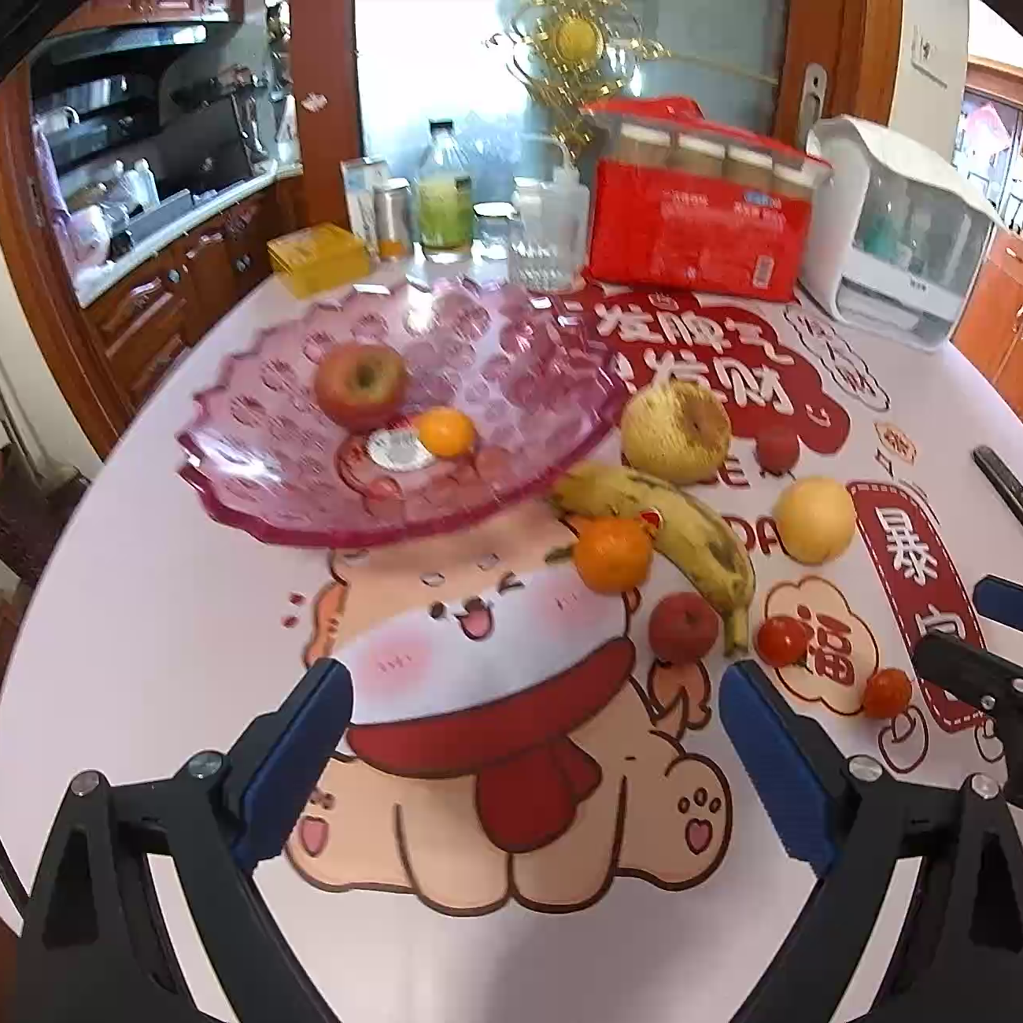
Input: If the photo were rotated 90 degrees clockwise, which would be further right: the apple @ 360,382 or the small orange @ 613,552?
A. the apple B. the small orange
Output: A.
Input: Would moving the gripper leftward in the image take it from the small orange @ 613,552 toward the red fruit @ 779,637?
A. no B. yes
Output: A.
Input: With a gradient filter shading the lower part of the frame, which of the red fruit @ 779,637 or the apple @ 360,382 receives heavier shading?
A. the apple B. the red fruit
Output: B.
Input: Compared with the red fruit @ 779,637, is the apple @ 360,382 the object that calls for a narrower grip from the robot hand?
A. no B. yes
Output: A.
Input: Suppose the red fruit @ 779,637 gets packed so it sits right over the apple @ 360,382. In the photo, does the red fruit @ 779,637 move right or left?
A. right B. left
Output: B.
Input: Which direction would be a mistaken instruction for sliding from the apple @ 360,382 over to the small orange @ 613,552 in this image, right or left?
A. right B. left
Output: B.
